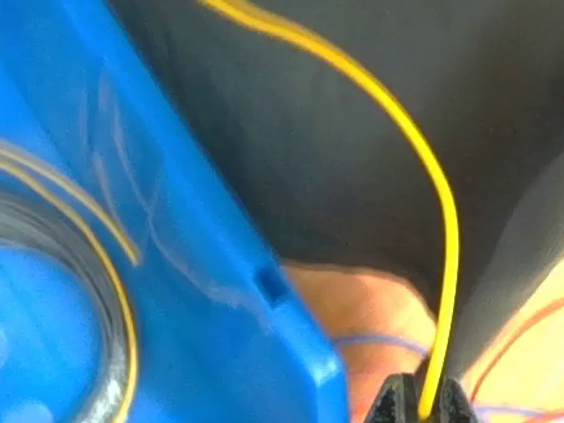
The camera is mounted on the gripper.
Question: is the surface at (416, 350) further away than 24 inches from cam
Write 1 for yes and 0 for no.
Answer: 0

Question: is the surface at (173, 412) further away than 30 inches from cam
Write 1 for yes and 0 for no.
Answer: 0

Question: is the surface at (550, 245) further away than 3 inches from cam
Write 1 for yes and 0 for no.
Answer: 1

